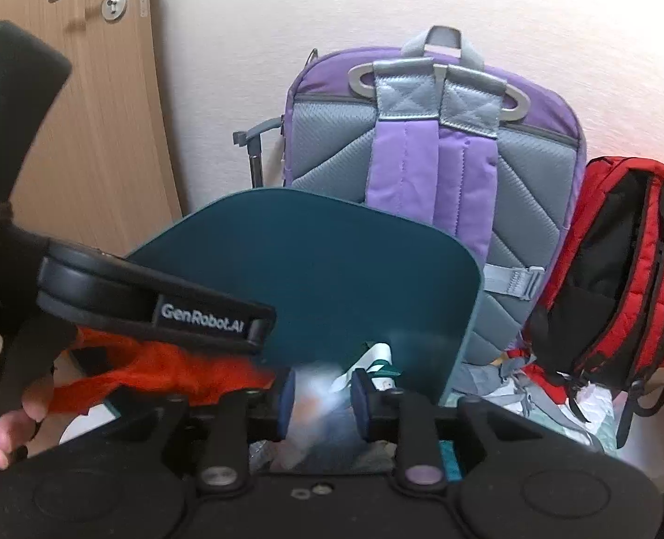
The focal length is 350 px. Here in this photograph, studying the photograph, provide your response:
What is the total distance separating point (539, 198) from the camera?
275mm

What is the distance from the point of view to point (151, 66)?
46.1 cm

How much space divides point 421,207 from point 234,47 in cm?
44.3

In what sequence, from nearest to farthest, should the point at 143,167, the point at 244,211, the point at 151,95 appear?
the point at 244,211, the point at 151,95, the point at 143,167

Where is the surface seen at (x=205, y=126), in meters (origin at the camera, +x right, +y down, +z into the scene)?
(-0.238, -0.277, 0.593)

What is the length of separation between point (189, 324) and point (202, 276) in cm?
20.6

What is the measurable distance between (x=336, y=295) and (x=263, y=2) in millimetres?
472

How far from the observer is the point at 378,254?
0.293 metres

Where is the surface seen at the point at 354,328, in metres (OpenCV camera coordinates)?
(0.023, 0.059, 0.349)

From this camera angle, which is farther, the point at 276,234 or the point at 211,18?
the point at 211,18

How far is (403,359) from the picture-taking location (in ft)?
1.044

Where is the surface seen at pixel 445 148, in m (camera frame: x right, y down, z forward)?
(0.095, -0.103, 0.270)

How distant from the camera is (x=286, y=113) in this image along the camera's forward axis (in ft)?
1.075

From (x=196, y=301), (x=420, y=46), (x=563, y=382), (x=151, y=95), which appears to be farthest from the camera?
(x=151, y=95)

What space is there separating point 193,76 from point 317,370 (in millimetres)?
552

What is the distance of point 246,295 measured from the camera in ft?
1.126

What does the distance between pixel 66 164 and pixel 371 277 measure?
2.300 ft

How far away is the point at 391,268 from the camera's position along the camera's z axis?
29.2cm

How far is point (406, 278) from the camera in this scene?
0.943ft

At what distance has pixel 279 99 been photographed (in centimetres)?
52.0

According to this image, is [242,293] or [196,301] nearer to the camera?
[196,301]

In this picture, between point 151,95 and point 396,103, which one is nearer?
point 396,103

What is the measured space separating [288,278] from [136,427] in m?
0.278
